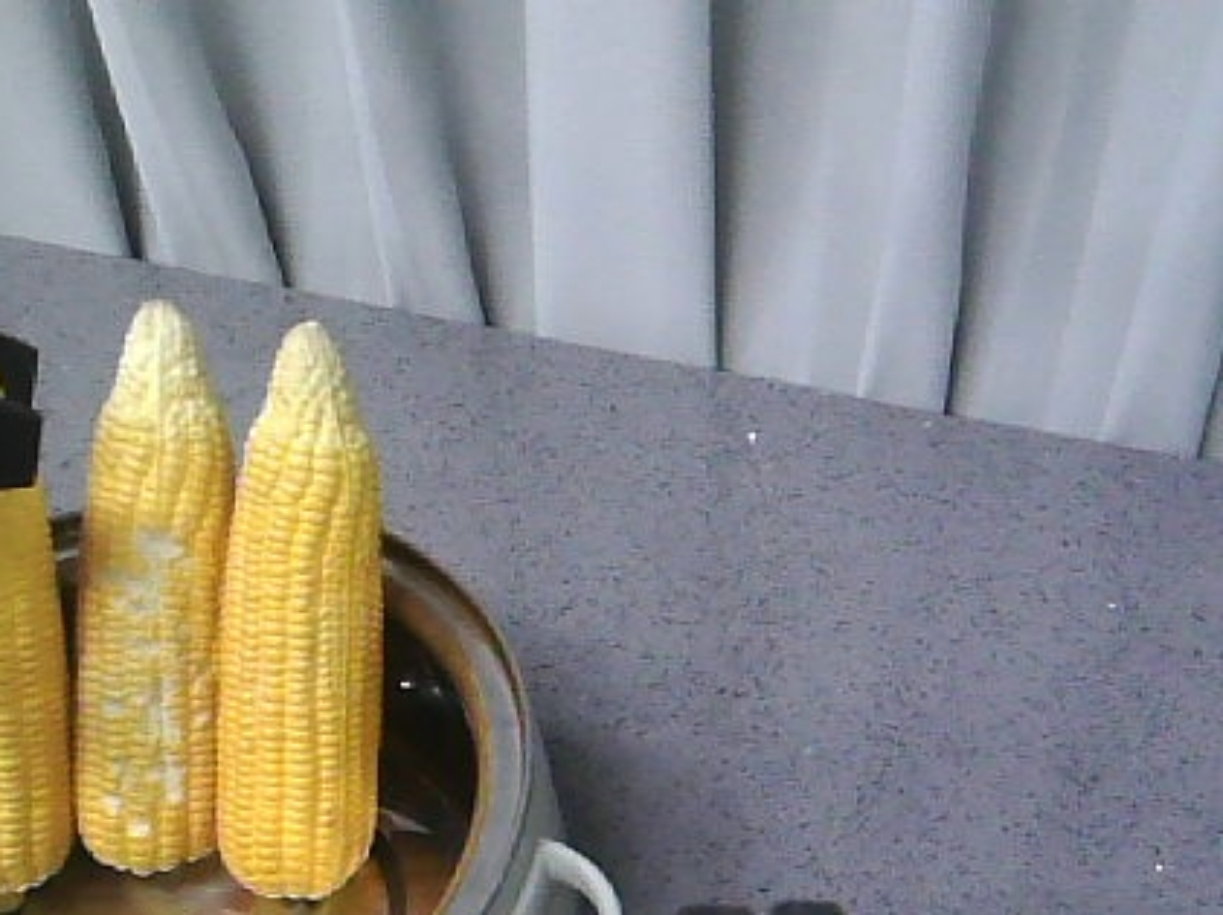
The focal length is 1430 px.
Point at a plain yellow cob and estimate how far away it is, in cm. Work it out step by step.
Location: (161, 480)
Edge pixels: (137, 872), (166, 304)
Span in pixels = √((166 − 137)² + (872 − 304)²) = 569 px
Real span ≈ 18.0 cm
Distance from the camera = focal length × real span ÷ span in pixels = 1430 × 18.0 ÷ 569 = 45.2 cm
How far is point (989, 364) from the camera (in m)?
0.721
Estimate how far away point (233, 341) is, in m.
0.760
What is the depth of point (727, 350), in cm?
75.1
